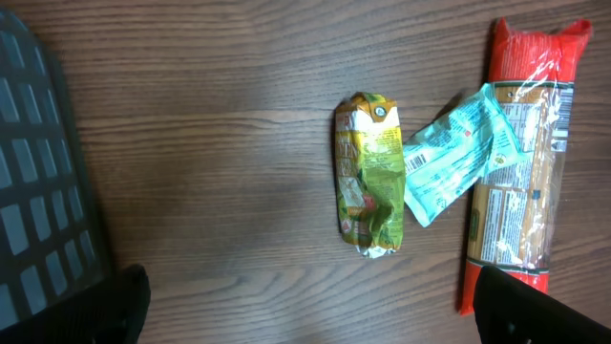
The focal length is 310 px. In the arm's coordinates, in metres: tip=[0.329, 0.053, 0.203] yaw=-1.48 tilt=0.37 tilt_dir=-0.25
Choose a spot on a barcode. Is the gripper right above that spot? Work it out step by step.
Barcode: at (560, 130)
Going straight down, the gripper lands at: (278, 183)
Offset right in the image ≈ 0.264 m
Offset up in the image ≈ 0.055 m
Image right, in the arm's axes = (cos(yaw), sin(yaw)) = (cos(-1.48), sin(-1.48)) = (0.091, -0.996)
Image up, in the arm's axes = (-sin(yaw), cos(yaw)) = (0.996, 0.091)
Move = offset right × image right + offset up × image up = 0.264 × (0.091, -0.996) + 0.055 × (0.996, 0.091) = (0.079, -0.258) m
Goal = tip + move = (0.329, 0.053) + (0.079, -0.258) = (0.408, -0.205) m
Length of the move = √(0.079² + (-0.258)²) = 0.270 m
Lined up (within 0.02 m)? 0.270 ≥ 0.02, so no
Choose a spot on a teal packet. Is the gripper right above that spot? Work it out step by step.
Teal packet: at (465, 146)
Going straight down, the gripper lands at: (278, 183)
Offset right in the image ≈ 0.173 m
Offset up in the image ≈ 0.038 m
Image right, in the arm's axes = (cos(yaw), sin(yaw)) = (cos(-1.48), sin(-1.48)) = (0.091, -0.996)
Image up, in the arm's axes = (-sin(yaw), cos(yaw)) = (0.996, 0.091)
Move = offset right × image right + offset up × image up = 0.173 × (0.091, -0.996) + 0.038 × (0.996, 0.091) = (0.054, -0.169) m
Goal = tip + move = (0.329, 0.053) + (0.054, -0.169) = (0.383, -0.116) m
Length of the move = √(0.054² + (-0.169)²) = 0.177 m
Lined up (within 0.02 m)? 0.177 ≥ 0.02, so no
